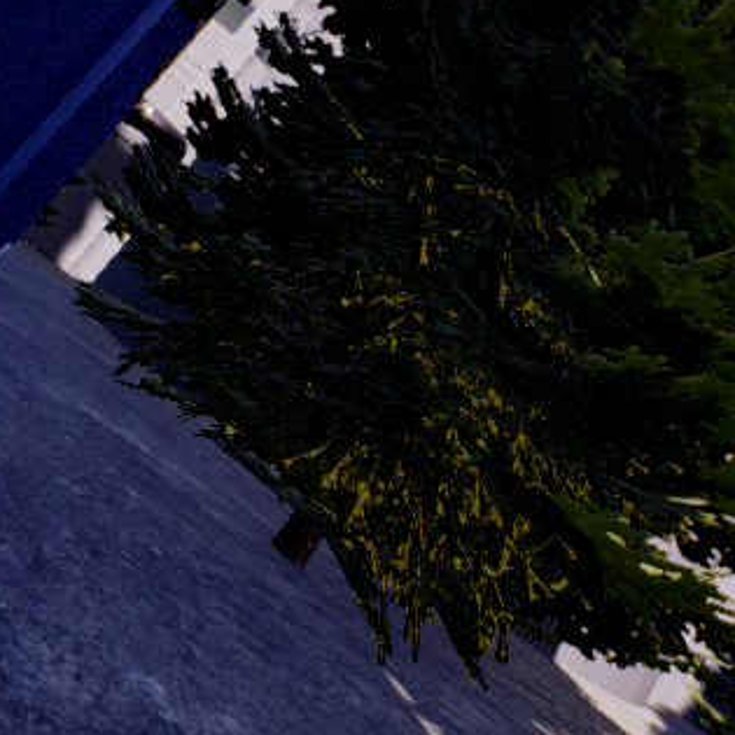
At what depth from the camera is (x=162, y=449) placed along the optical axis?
26.9 feet

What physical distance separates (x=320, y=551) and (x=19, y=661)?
6118 millimetres

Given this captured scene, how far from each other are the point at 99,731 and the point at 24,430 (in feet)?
10.3

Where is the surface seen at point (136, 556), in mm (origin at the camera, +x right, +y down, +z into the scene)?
(-1307, 1038, 4637)

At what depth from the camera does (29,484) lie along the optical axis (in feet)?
14.9

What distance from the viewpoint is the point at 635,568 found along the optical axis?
17.1ft

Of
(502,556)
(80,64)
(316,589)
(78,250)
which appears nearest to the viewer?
(80,64)

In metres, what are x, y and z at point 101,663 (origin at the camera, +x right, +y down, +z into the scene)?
(-1.02, 1.12, 3.23)

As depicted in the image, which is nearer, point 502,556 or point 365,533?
point 502,556

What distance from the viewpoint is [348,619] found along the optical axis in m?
6.73

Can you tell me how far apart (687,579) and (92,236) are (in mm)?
26778

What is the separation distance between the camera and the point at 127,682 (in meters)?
3.23

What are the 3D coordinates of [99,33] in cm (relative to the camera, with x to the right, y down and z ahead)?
(-88, -111, 239)

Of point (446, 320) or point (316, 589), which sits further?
point (316, 589)

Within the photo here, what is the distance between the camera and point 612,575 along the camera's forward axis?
5428 millimetres

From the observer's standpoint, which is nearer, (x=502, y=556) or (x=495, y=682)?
(x=502, y=556)

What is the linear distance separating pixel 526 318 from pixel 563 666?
1026 centimetres

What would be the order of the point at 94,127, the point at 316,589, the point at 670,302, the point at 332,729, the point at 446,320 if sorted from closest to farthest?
the point at 332,729
the point at 670,302
the point at 446,320
the point at 316,589
the point at 94,127

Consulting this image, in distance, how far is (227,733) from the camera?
134 inches

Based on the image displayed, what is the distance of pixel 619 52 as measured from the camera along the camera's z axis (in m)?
6.28

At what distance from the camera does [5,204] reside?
1127cm

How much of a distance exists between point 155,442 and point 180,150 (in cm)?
2218

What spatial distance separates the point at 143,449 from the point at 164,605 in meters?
3.55
